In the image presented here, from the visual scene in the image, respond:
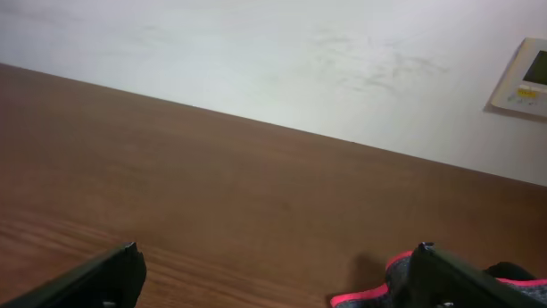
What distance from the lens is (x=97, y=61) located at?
2.048 feet

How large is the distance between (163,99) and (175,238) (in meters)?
0.415

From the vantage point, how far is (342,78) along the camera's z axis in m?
0.567

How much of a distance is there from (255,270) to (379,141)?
42.7 cm

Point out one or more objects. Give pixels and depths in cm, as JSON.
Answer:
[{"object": "small wall panel", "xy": [533, 77], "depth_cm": 50.8}]

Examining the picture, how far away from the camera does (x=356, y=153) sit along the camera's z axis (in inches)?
22.90

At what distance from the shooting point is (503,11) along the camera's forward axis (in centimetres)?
47.6

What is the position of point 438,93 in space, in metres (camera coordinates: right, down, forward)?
(0.319, -0.117, 0.552)

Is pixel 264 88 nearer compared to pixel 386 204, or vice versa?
pixel 386 204

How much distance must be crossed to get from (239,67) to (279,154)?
8.10 inches

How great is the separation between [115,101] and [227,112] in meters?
0.228

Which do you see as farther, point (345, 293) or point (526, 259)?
point (526, 259)

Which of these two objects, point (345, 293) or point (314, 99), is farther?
point (314, 99)

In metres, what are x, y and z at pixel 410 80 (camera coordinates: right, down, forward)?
(0.264, -0.140, 0.549)

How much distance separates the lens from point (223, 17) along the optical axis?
548mm

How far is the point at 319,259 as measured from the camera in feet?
1.070

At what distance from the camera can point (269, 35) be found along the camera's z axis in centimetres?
55.0

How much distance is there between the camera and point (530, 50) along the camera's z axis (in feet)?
1.605
